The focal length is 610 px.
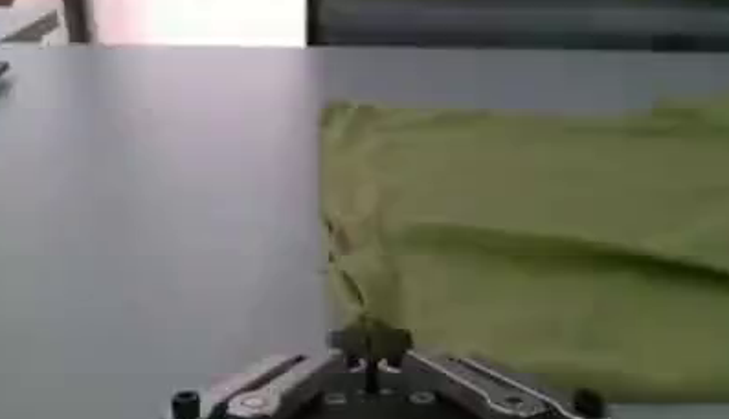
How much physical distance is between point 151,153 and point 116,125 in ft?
0.21

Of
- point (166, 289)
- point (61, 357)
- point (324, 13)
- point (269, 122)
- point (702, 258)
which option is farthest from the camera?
point (324, 13)

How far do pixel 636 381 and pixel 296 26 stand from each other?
1.65m

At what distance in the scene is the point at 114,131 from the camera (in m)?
0.43

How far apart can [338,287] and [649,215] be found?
0.628 ft

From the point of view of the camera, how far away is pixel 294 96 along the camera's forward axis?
1.683 feet

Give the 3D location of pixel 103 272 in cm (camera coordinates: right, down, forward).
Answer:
(-12.4, 3.0, 28.1)

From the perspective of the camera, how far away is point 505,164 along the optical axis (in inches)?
15.75

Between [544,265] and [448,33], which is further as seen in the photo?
[448,33]

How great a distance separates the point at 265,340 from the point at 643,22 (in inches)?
47.95

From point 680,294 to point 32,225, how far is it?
0.32 meters

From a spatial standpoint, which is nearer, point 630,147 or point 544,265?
point 544,265

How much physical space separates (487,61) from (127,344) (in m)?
0.50

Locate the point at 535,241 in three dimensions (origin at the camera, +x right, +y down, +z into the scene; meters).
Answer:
(0.084, 0.016, 0.307)

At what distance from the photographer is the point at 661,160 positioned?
41.8cm

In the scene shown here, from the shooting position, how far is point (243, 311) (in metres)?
0.26

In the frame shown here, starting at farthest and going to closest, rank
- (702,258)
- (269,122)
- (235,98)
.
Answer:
(235,98) → (269,122) → (702,258)

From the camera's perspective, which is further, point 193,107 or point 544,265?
point 193,107

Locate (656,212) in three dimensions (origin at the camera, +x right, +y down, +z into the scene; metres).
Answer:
(0.166, 0.001, 0.354)

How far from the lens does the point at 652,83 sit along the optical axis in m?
0.59

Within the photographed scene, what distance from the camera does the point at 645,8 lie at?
127.3 centimetres

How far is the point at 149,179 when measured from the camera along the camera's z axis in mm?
367

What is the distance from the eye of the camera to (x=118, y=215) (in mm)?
328
